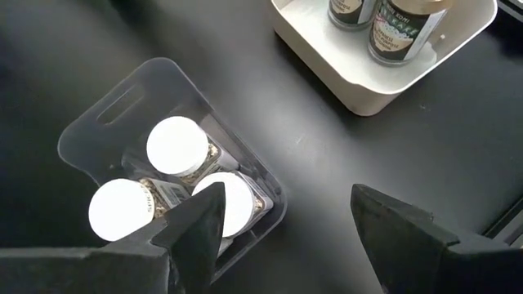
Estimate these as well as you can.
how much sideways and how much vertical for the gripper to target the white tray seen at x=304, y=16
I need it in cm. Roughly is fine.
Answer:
right 4 cm, up 9 cm
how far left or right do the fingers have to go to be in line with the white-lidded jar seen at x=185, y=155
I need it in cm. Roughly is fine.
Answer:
left 7 cm
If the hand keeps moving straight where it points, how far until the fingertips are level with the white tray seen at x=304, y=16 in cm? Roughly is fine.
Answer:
27 cm
